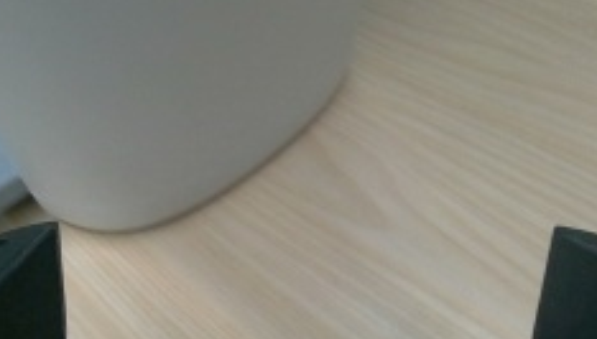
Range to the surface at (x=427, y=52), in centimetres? 29.7
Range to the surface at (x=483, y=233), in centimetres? 22.6
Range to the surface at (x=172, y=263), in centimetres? 21.1
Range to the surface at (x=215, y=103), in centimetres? 19.0
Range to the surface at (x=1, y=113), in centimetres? 15.9
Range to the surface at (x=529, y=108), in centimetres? 27.2
